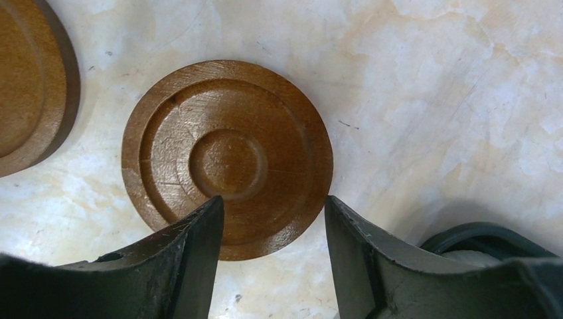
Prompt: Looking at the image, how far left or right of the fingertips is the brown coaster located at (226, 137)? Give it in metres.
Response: Left: 0.025 metres.

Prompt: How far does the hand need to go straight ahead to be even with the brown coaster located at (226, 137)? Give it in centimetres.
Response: 2.7 centimetres.

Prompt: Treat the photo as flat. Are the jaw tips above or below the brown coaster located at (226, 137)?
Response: Below.

